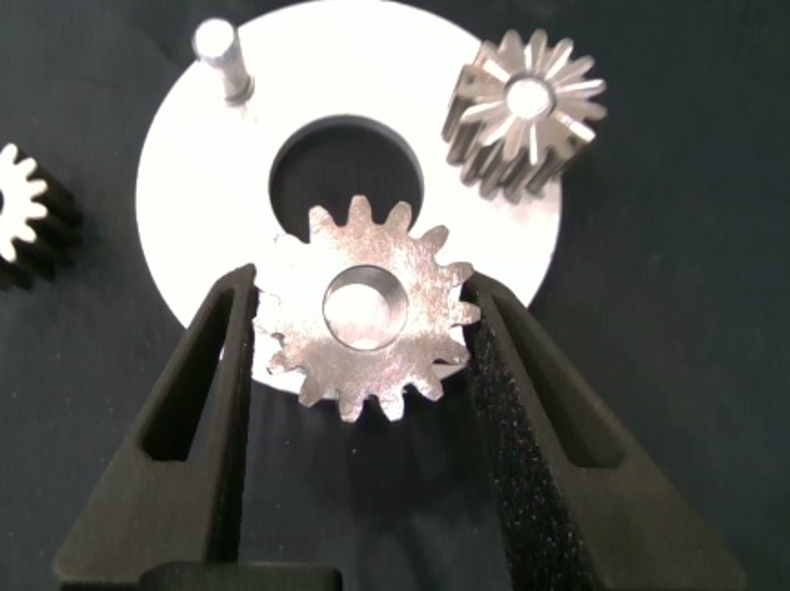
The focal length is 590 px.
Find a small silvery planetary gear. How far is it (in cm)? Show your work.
Location: (364, 311)
Endpoints: (259, 309), (477, 309)
Apparent span = 477 − 259 = 218 px
True span ≈ 4.0 cm
Distance = focal length × true span / apparent span = 590 × 4.0 / 218 = 10.8 cm
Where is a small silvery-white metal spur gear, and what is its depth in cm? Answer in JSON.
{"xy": [0, 215], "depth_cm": 17.7}
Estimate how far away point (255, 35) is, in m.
0.20
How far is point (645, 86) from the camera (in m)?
0.21
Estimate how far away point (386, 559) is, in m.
0.18
